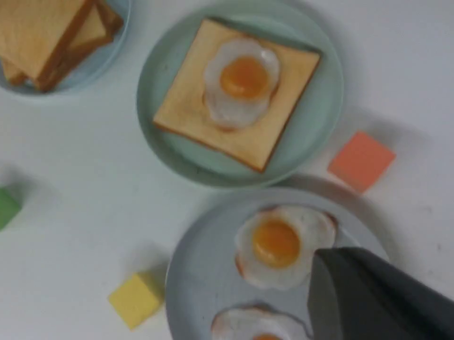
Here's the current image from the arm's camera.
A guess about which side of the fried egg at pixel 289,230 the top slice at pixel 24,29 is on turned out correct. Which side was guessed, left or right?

left

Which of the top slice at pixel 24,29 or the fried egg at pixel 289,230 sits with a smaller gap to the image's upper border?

the top slice

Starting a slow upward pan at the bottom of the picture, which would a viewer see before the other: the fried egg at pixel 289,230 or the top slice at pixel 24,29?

the fried egg

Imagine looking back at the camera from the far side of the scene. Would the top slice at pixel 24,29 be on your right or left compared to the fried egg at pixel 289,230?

right

